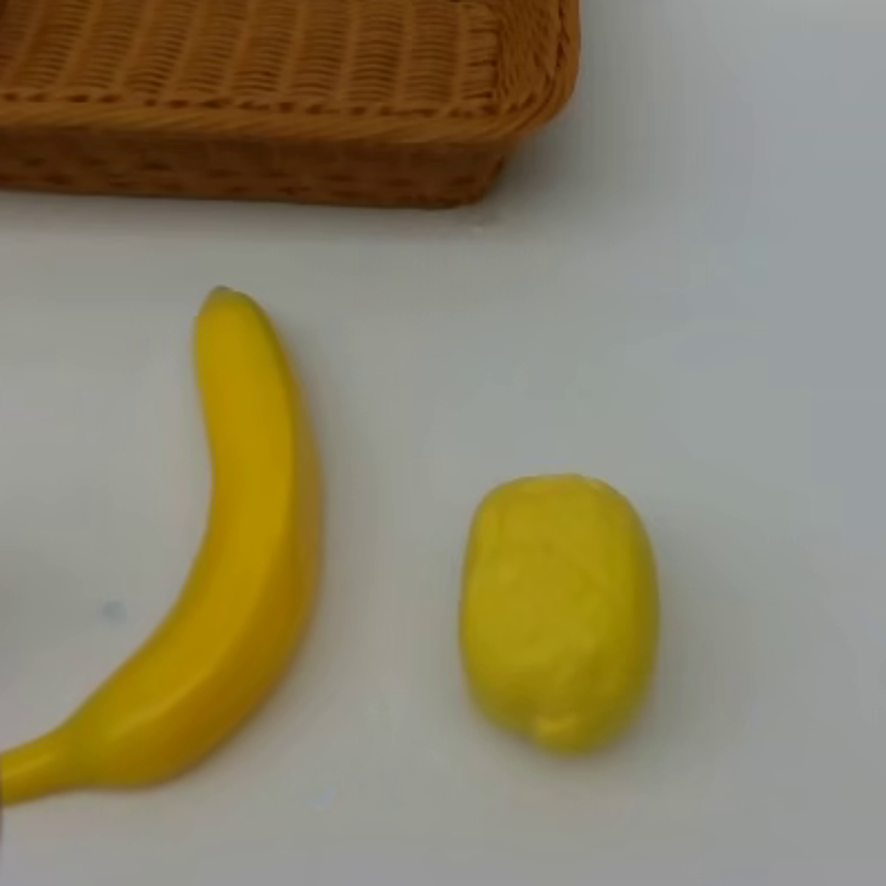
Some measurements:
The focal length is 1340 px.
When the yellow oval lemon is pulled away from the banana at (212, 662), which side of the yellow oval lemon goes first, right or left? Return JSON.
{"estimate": "right"}

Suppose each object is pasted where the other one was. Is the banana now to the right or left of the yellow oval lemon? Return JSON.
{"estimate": "right"}

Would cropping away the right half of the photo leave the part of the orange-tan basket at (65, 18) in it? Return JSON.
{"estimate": "yes"}

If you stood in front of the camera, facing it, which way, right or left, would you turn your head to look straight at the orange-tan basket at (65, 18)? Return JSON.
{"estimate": "right"}

